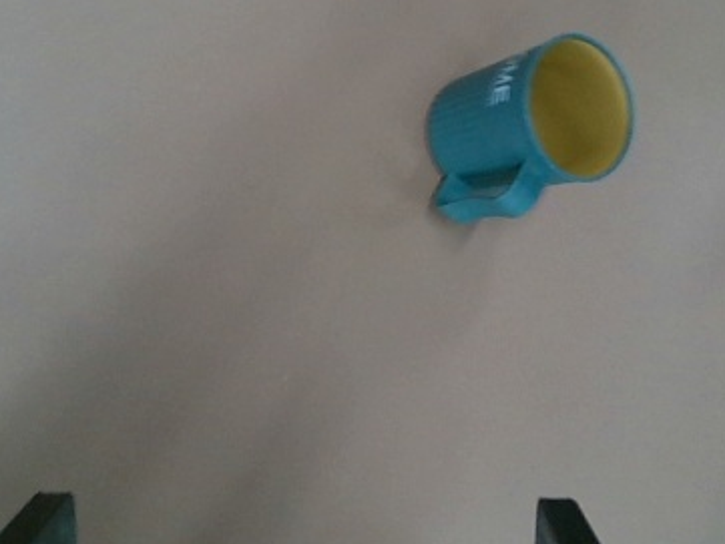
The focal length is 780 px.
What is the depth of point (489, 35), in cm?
51.6
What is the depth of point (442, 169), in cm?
47.8
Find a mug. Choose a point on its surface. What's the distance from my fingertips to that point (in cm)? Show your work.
Where the fingertips would meet: pixel (308, 509), depth ~ 16.4 cm
Mug: pixel (531, 127), depth ~ 40.1 cm
Ahead = object depth - fingertip depth = 40.1 - 16.4 = 23.7 cm
Right of the fingertips ~ 10.0 cm
Down from the fingertips ~ -10.7 cm
Distance = sqrt(ahead**2 + right**2 + down**2) = sqrt(23.7**2 + 10.0**2 + (-10.7)**2) = 27.9 cm
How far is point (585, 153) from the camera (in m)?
0.444
